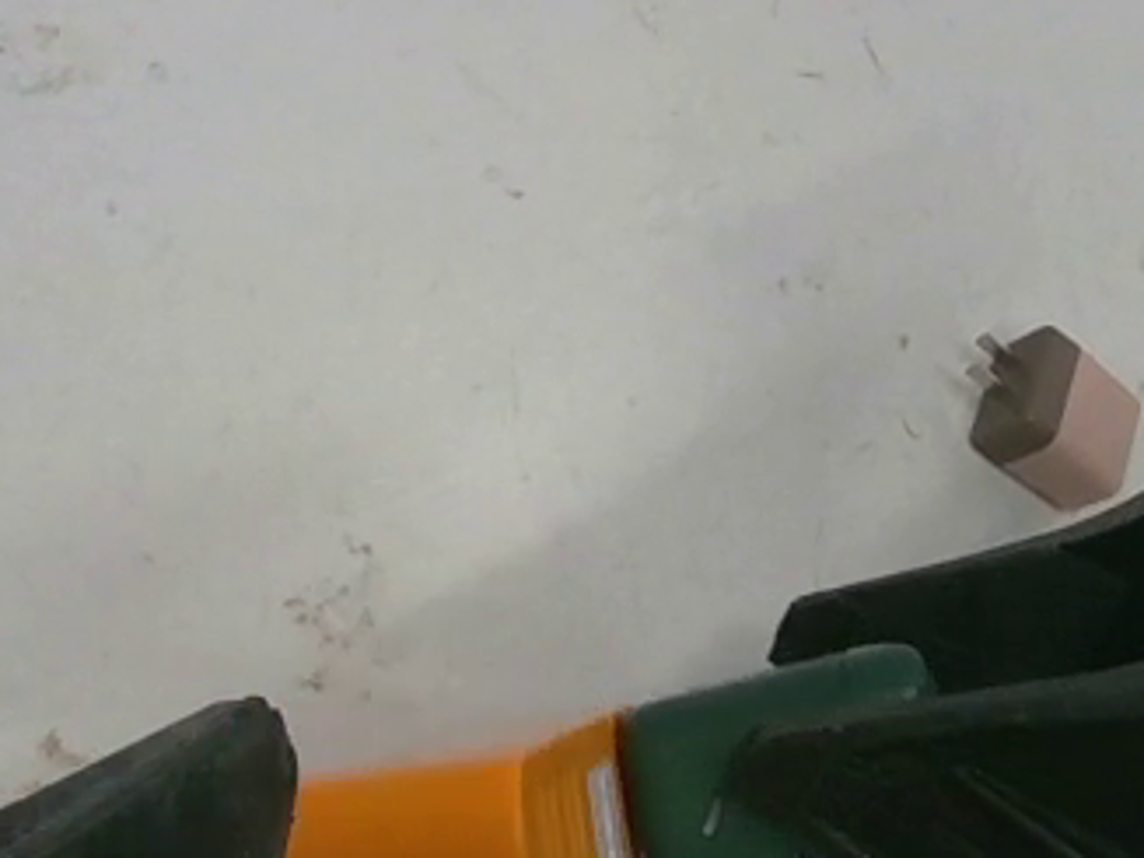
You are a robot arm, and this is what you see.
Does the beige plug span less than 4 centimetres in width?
no

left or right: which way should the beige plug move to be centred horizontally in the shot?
left

